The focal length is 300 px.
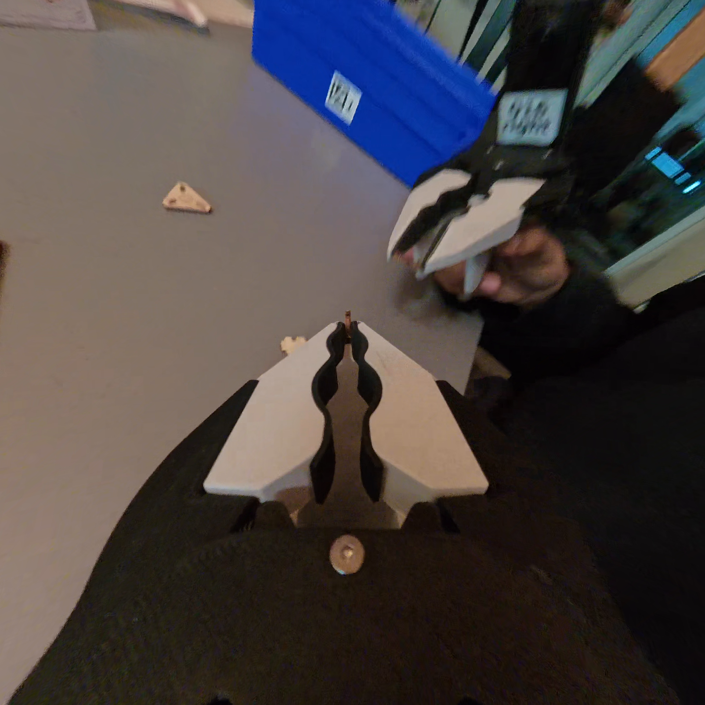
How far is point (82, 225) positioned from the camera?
168 millimetres

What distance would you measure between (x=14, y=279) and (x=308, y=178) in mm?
239

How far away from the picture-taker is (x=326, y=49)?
327mm

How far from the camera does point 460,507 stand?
0.201 ft

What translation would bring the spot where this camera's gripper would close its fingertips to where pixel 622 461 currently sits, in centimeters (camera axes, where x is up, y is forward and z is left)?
(-8.2, 3.0, -16.7)

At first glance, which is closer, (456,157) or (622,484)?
(622,484)

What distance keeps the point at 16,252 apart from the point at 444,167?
255 millimetres

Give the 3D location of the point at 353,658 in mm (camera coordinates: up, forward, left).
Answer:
(-41, 40, 0)

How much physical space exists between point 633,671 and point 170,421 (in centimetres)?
15.9

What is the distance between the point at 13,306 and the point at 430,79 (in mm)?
386

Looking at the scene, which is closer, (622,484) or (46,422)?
(46,422)

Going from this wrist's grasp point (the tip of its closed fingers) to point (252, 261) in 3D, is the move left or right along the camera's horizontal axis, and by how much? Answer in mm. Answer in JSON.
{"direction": "left", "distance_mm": 71}

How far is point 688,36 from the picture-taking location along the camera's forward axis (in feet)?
5.221

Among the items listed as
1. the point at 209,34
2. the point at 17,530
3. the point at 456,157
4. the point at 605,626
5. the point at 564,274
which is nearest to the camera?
the point at 605,626

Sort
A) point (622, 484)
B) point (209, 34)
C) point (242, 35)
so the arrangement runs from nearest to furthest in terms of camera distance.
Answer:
point (622, 484), point (209, 34), point (242, 35)

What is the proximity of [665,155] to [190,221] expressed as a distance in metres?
5.676

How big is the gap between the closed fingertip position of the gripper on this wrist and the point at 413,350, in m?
0.097

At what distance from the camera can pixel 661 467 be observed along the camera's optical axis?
0.559 ft

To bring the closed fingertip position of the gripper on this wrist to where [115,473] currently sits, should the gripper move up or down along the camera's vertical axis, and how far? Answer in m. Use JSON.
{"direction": "down", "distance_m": 0.064}

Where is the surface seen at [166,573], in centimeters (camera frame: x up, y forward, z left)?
(-3.6, 4.8, 3.0)

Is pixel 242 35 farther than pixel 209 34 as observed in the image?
Yes

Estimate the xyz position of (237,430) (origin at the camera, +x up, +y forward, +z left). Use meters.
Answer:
(-0.020, 0.077, 0.030)

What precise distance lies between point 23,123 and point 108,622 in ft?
0.934

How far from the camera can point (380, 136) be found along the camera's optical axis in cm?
36.1

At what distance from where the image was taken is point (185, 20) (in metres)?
0.347

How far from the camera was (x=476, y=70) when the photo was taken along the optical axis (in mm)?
1255

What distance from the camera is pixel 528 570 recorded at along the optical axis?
0.168ft
